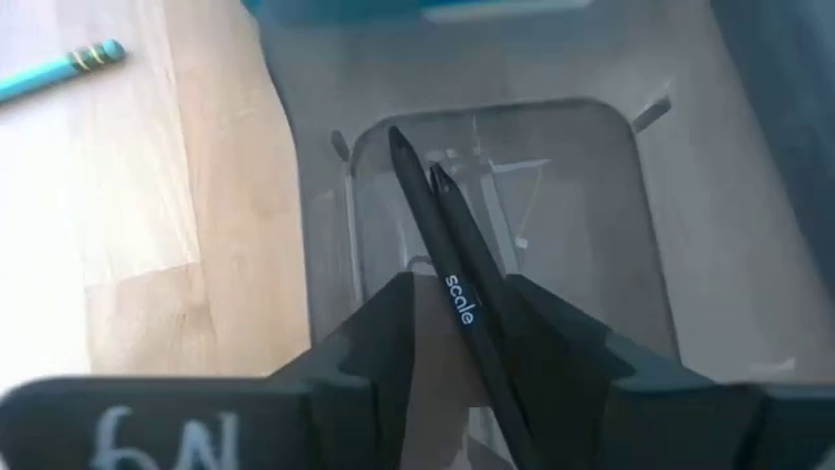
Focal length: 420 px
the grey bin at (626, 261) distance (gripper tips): 8.7 cm
